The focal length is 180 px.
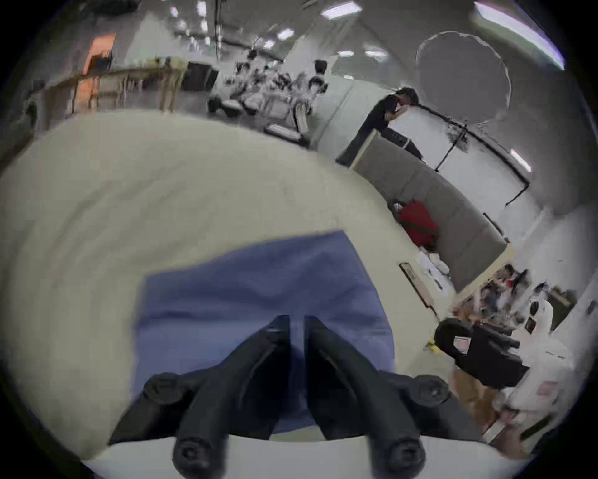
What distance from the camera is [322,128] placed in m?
2.94

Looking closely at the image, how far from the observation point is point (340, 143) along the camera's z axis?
269.5cm

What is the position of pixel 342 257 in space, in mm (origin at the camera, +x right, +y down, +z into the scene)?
(82, 32, 328)

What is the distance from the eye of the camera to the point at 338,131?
8.863ft

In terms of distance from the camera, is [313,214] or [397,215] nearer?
[313,214]

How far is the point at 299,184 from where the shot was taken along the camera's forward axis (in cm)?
48.6

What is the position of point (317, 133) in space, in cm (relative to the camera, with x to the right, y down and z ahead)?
(35.4, -208.7, 303.7)

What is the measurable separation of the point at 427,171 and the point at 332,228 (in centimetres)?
81.8

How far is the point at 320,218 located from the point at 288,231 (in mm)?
118

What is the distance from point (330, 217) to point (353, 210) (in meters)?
0.16

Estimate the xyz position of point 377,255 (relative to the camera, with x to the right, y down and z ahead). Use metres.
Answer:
(0.197, 0.039, 0.420)

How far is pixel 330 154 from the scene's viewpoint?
9.441ft

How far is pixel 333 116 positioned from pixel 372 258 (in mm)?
3331

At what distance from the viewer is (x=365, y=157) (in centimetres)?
112.6

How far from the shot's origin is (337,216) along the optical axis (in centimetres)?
45.5

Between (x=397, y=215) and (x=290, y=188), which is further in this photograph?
(x=397, y=215)

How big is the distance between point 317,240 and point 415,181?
86.1cm

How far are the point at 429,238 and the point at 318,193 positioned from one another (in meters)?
0.59

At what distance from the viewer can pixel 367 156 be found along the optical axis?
1.11m

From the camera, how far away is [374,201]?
0.79 metres
